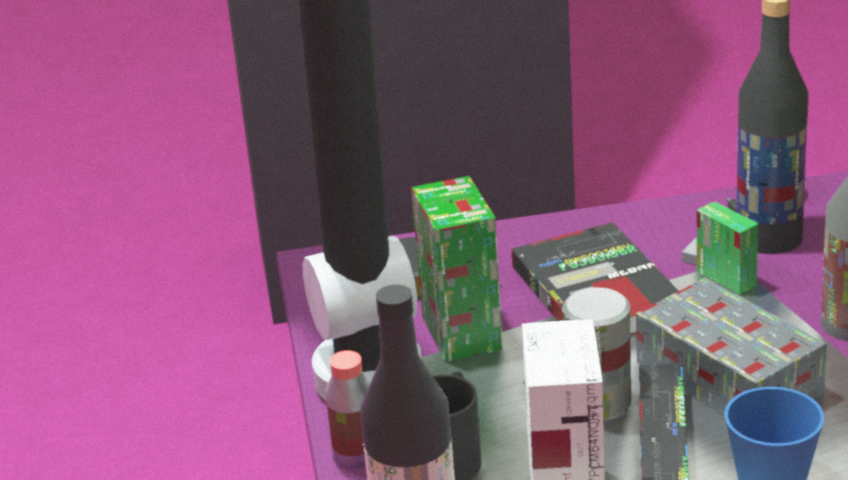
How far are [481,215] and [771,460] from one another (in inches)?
15.70

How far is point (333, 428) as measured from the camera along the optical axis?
1.81 metres

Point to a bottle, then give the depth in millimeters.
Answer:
[773, 137], 2040 millimeters

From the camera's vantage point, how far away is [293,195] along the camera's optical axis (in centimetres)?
337.4

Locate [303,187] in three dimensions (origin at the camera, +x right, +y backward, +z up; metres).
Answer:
(-0.218, -3.369, 0.095)

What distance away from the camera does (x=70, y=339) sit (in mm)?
3514

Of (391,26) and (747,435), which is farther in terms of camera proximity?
(391,26)

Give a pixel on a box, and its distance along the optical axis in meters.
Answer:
(563, 401), 1.645 meters

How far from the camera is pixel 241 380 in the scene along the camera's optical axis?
3359mm

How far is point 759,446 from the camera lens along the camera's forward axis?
1.70 m

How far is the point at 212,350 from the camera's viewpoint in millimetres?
3449

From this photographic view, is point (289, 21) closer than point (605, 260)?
No

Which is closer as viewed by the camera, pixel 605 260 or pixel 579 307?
pixel 579 307

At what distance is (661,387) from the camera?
184.9 cm

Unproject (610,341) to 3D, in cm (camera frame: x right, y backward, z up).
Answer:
(18.2, -181.5, -9.9)

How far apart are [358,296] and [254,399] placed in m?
1.49

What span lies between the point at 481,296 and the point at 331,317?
181mm

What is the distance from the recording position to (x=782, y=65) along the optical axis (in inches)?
79.34

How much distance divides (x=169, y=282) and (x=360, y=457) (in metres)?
1.90
